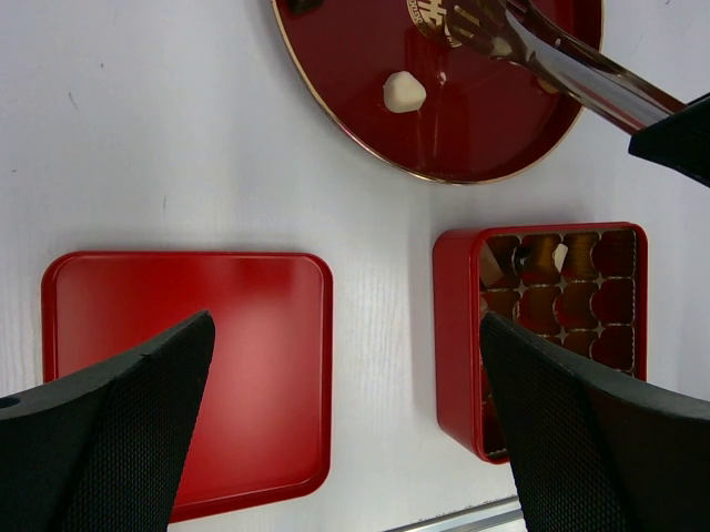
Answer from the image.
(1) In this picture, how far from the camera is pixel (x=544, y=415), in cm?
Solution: The depth is 10.1 cm.
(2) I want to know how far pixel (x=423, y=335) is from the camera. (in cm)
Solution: About 36.9 cm.
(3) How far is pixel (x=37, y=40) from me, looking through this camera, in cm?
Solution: 26.0 cm from the camera.
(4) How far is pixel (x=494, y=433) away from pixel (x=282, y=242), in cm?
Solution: It's about 23.3 cm.
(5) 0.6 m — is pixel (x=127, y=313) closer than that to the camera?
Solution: yep
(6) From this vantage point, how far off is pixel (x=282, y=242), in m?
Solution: Approximately 0.321 m.
